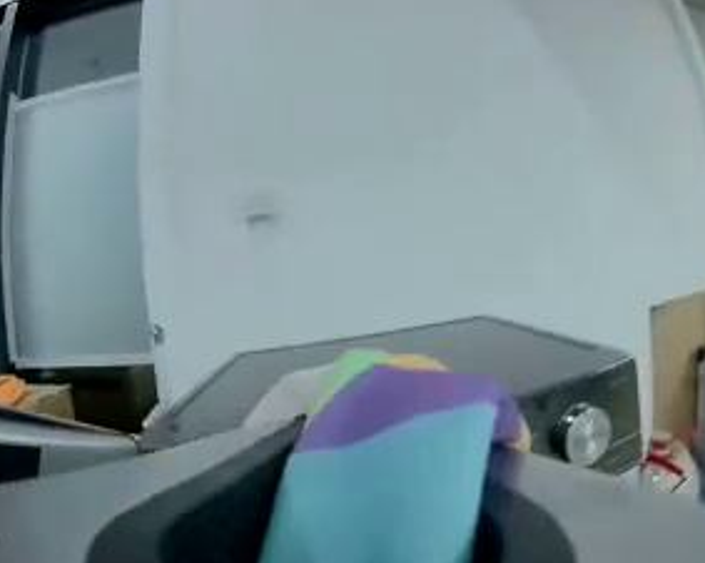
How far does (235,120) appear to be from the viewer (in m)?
1.046

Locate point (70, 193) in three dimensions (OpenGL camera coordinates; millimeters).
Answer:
(-1165, 340, -1298)

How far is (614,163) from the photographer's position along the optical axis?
3.778ft

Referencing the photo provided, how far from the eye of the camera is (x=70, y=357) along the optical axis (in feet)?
4.327

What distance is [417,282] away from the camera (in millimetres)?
1097

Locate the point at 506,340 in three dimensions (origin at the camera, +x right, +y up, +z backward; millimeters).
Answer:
(251, -98, -591)

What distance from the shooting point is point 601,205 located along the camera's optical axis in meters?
1.148

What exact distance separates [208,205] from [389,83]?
0.681m

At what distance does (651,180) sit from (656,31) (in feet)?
2.463

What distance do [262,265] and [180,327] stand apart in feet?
0.999

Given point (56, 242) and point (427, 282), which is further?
point (56, 242)

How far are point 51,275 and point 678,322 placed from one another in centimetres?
246.5

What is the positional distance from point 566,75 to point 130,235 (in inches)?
68.84

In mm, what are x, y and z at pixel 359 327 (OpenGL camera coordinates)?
(22, -134, -1086)

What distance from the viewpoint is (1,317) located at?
126.0 cm

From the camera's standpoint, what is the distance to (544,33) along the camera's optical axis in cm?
112.1

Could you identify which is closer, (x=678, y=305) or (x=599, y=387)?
(x=599, y=387)

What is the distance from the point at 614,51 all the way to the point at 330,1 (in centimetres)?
113.3

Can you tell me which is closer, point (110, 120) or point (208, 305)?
point (208, 305)

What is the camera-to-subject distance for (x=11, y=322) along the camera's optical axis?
128.3 centimetres

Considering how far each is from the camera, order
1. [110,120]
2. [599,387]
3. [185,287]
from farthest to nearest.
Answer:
[110,120]
[185,287]
[599,387]

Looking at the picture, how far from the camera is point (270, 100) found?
41.40 inches

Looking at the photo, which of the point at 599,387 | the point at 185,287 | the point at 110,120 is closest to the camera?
the point at 599,387
